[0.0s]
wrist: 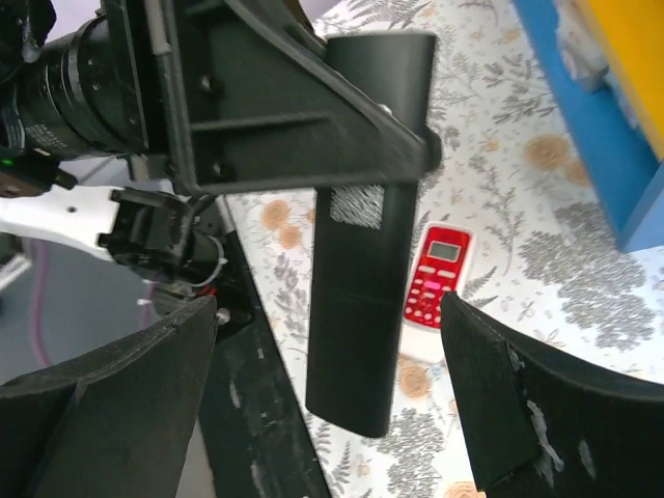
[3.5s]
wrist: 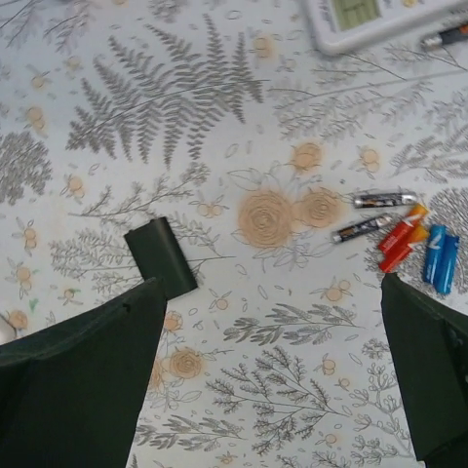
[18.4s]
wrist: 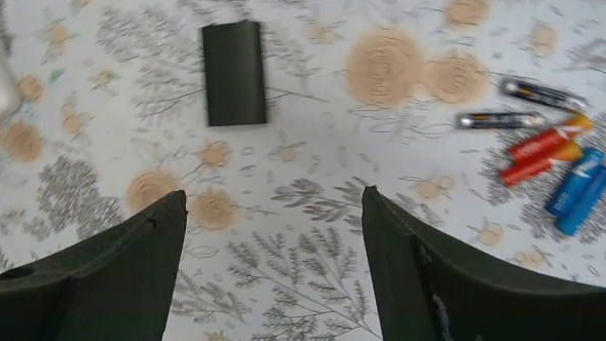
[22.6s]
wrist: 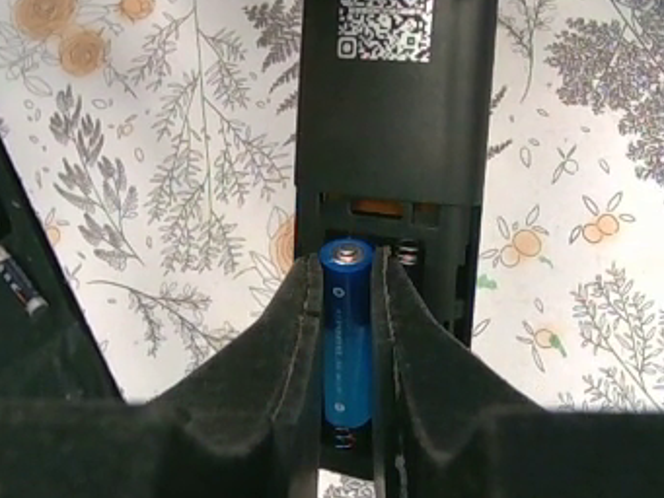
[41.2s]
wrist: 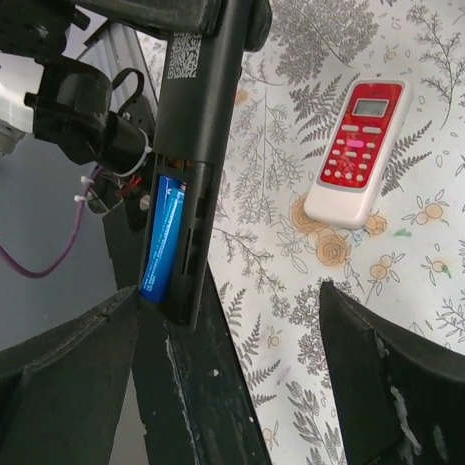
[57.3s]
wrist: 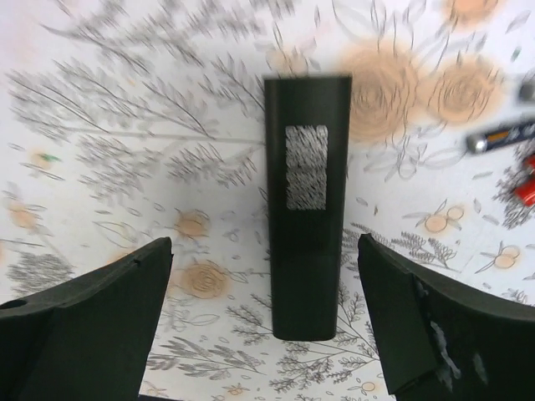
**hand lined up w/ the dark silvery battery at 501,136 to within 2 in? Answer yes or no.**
no

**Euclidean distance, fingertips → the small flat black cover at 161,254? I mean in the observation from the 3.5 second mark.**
6.8 in

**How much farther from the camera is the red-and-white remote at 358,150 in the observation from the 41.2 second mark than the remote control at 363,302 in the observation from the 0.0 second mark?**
6.8 in

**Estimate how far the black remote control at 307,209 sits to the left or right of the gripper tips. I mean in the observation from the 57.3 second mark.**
right by 0.8 in

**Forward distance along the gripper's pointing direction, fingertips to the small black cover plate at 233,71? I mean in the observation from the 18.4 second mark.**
4.4 in

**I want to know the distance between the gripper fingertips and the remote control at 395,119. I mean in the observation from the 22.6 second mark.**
1.2 in

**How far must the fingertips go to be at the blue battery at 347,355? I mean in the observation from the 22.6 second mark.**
0.6 in

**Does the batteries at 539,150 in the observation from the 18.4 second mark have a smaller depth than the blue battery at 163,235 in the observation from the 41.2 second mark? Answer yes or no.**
no

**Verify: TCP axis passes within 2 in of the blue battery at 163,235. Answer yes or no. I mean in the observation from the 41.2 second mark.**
yes

